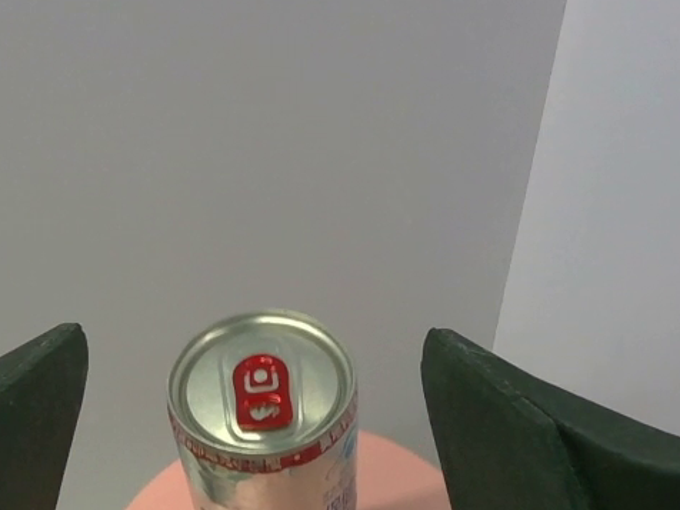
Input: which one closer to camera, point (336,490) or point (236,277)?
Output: point (336,490)
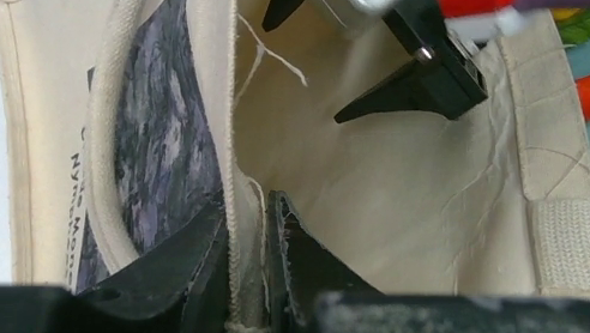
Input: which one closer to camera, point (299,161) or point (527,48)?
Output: point (527,48)
